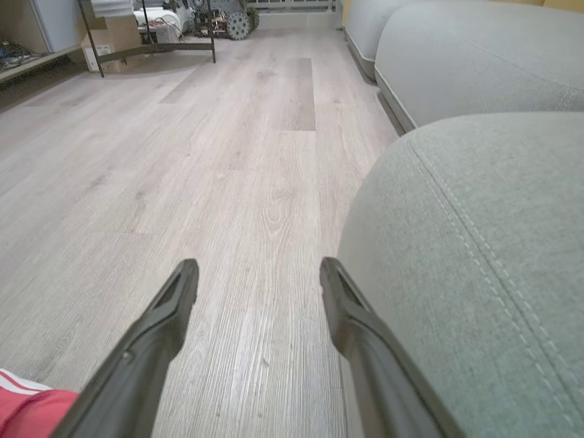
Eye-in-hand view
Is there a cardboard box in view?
Yes, at the upper left.
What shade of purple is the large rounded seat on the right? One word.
Grey
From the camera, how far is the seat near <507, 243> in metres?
0.190 m
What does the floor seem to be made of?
It seems to be made of wood or wood-look planks.
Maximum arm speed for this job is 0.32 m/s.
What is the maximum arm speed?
0.32 m/s
